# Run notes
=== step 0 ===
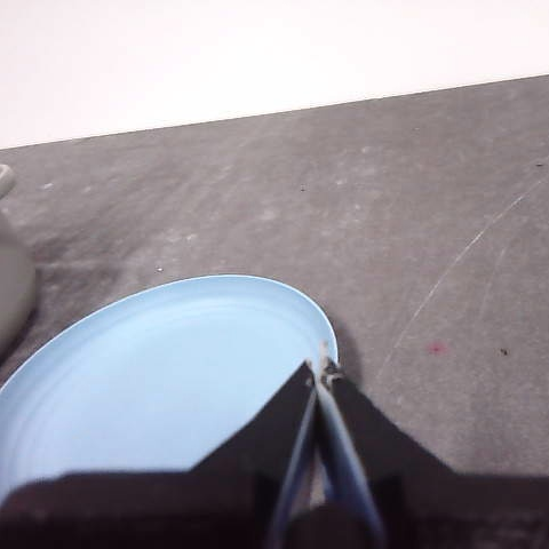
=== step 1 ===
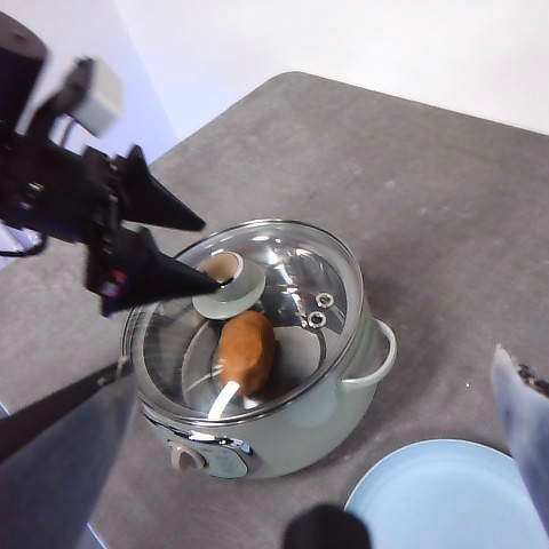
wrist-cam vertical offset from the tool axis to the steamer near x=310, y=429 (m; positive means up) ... -0.22
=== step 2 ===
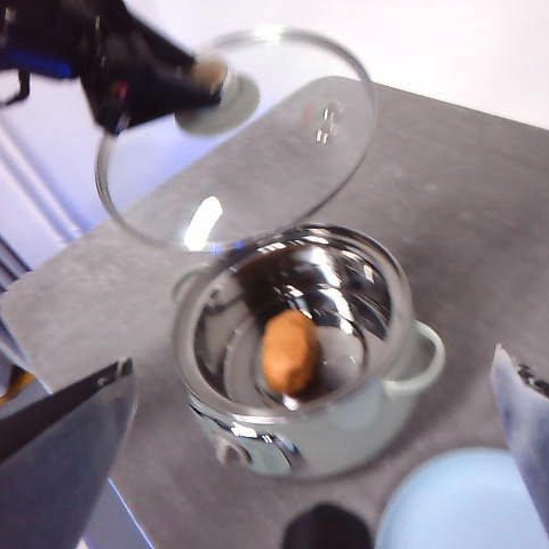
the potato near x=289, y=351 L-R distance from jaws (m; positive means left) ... 0.03
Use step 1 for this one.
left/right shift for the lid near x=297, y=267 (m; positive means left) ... 0.02
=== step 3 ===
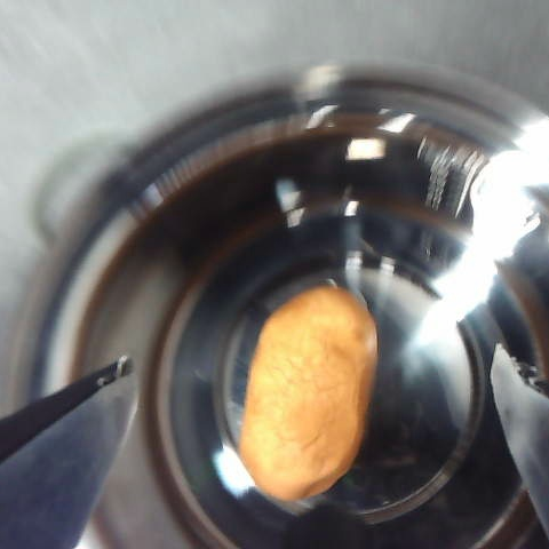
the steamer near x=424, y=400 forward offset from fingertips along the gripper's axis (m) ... 0.11
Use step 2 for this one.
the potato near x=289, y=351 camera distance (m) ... 0.51
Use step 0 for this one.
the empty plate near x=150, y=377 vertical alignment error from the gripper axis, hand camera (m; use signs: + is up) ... -0.10
